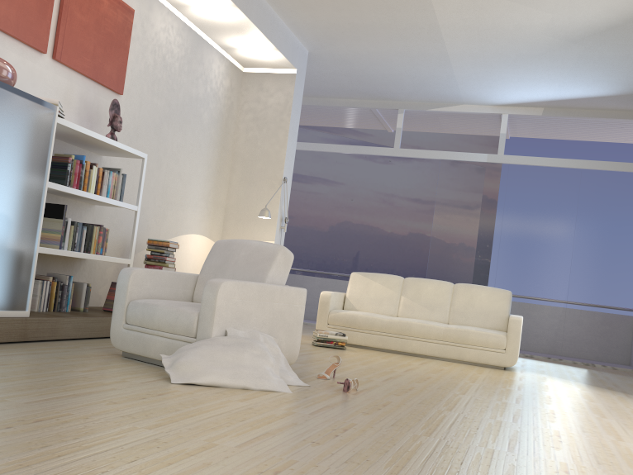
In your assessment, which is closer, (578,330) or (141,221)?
(141,221)

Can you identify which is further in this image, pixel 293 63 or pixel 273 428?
pixel 293 63

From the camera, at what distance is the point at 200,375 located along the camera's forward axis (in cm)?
384

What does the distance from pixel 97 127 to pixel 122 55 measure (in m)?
0.73

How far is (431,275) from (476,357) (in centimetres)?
344

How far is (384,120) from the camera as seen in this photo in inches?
482

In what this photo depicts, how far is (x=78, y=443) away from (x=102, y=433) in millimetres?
180

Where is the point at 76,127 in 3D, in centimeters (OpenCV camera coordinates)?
(-177, -81, 535)

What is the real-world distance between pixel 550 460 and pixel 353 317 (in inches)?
195

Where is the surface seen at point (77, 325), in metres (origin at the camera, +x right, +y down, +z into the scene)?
(-1.71, 0.63, 5.17)

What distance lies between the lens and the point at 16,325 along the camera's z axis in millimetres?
4546

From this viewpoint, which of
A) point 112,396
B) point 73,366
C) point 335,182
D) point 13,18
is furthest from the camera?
point 335,182

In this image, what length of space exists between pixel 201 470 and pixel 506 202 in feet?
30.2

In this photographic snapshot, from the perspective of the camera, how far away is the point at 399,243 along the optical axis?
17.0 m

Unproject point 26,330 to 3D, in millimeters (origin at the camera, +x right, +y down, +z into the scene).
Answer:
(-1866, 594, 4634)

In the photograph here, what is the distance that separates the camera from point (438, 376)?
6016 millimetres

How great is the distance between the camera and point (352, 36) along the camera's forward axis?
343 inches

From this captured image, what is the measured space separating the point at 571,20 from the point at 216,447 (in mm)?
6471

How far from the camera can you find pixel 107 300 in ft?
20.3

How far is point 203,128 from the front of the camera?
838 cm

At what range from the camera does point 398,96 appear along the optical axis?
435 inches

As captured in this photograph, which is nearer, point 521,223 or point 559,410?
point 559,410

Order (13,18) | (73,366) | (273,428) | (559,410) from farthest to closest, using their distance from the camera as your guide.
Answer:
(13,18)
(559,410)
(73,366)
(273,428)
